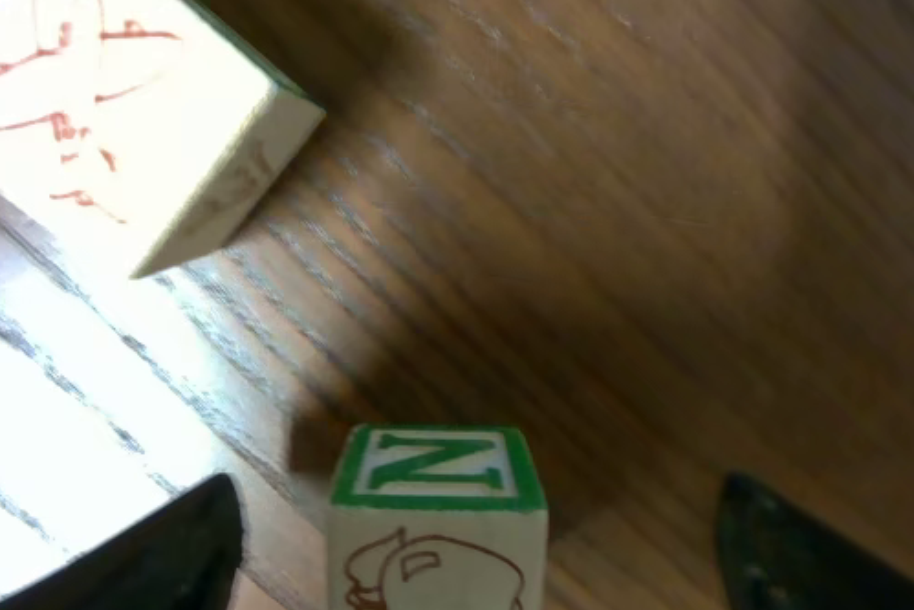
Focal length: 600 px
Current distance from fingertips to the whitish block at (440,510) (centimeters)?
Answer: about 2 cm
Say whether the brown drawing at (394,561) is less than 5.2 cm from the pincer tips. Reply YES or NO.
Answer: YES
